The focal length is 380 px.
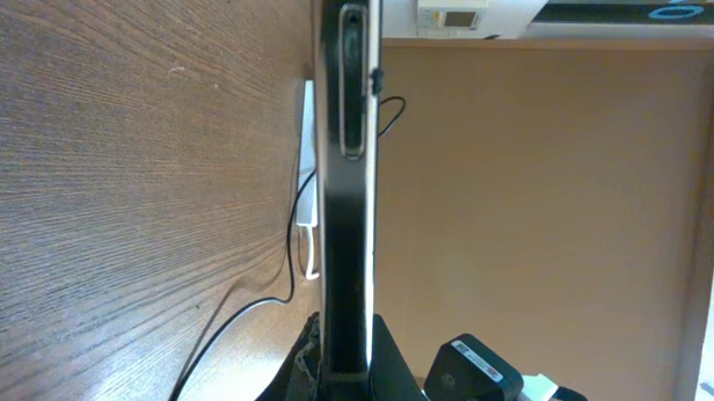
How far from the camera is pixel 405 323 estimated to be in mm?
913

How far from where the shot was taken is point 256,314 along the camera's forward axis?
0.421 meters

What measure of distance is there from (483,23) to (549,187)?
38.3cm

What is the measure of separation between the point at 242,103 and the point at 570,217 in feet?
2.559

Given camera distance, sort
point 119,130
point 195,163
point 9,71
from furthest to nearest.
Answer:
point 195,163 → point 119,130 → point 9,71

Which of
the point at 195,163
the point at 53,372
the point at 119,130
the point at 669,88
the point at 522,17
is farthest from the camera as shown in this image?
the point at 669,88

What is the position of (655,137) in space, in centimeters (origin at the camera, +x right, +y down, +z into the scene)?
(64.7, -13.7, 81.3)

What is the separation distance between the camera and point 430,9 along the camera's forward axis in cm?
68.4

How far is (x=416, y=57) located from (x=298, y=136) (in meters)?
0.498

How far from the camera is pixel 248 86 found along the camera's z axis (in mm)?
352

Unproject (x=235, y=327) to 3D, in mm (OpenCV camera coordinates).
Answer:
(-119, 125, 368)

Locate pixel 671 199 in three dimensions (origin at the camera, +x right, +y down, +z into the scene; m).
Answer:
(0.683, -0.001, 0.813)

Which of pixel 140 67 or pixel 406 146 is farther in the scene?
pixel 406 146

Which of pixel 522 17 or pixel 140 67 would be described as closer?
pixel 140 67

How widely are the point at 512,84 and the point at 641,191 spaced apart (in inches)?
14.41

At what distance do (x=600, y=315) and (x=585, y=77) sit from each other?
53.7cm

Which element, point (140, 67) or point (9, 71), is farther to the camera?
point (140, 67)

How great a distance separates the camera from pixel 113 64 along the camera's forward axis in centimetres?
19.4

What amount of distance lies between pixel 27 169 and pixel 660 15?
1073 millimetres

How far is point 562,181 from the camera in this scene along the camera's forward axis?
2.766 ft

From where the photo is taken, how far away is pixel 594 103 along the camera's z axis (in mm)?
829

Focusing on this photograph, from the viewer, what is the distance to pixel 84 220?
185 millimetres

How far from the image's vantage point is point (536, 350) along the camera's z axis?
34.33 inches
